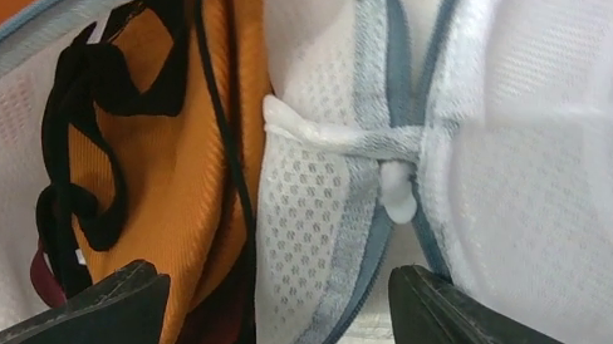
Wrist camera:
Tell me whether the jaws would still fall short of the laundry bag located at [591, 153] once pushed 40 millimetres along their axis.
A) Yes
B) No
A) Yes

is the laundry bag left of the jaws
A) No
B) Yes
A) No

